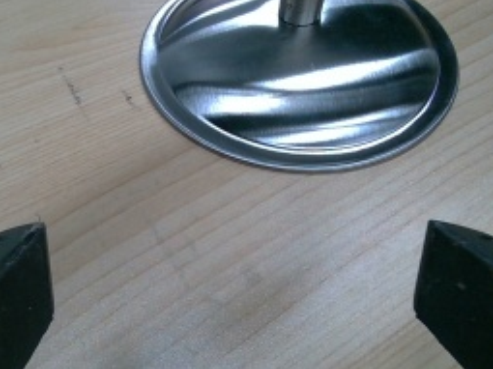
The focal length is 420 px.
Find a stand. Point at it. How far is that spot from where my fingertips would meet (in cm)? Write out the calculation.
Where the fingertips would meet: at (223, 244), depth ≈ 11.4 cm
Stand: at (300, 72), depth ≈ 18.7 cm
Forward = object depth − fingertip depth = 18.7 − 11.4 = 7.3 cm
Right of the fingertips ≈ 4.1 cm
Down from the fingertips ≈ -7.2 cm
Distance = √(forward² + right² + down²) = √(7.3² + 4.1² + (-7.2)²) = 11.0 cm
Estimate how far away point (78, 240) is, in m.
0.158
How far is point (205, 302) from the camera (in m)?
0.143
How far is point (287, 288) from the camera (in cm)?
14.4
